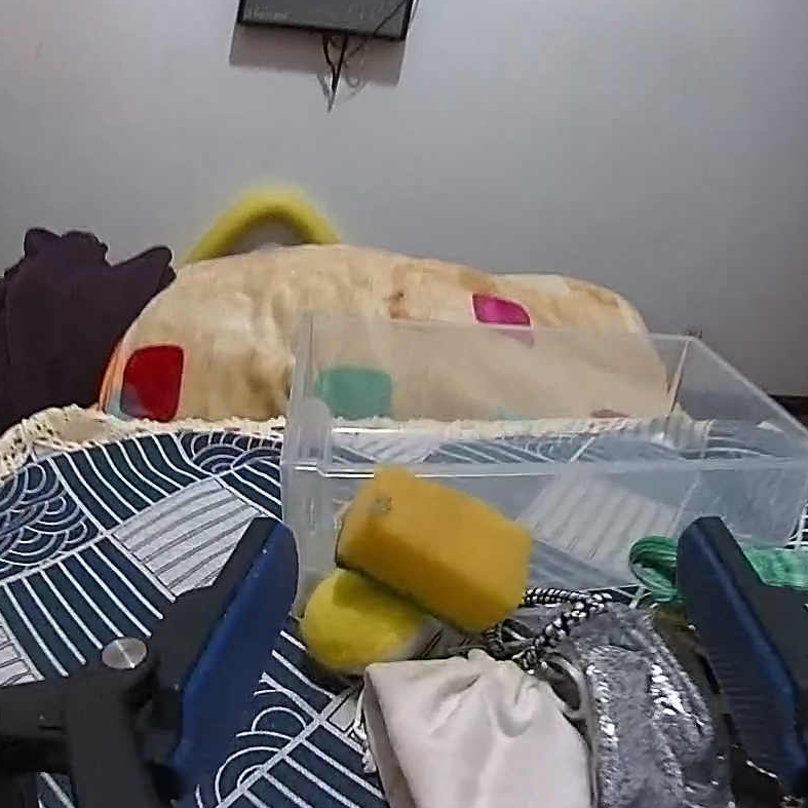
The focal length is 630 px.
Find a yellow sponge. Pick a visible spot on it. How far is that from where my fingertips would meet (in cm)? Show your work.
Where the fingertips would meet: at (488, 528), depth ≈ 13.1 cm
Yellow sponge: at (428, 541), depth ≈ 19.7 cm
Ahead = object depth - fingertip depth = 19.7 - 13.1 = 6.6 cm
Right of the fingertips ≈ -1.9 cm
Down from the fingertips ≈ 2.2 cm
Distance = sqrt(ahead^2 + right^2 + down^2) = sqrt(6.6^2 + (-1.9)^2 + 2.2^2) = 7.2 cm
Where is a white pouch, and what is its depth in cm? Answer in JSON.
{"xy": [479, 759], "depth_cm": 16.0}
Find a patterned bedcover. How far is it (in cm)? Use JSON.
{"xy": [80, 545], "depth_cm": 24.8}
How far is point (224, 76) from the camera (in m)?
1.296
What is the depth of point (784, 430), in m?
0.313
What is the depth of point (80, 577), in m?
0.230
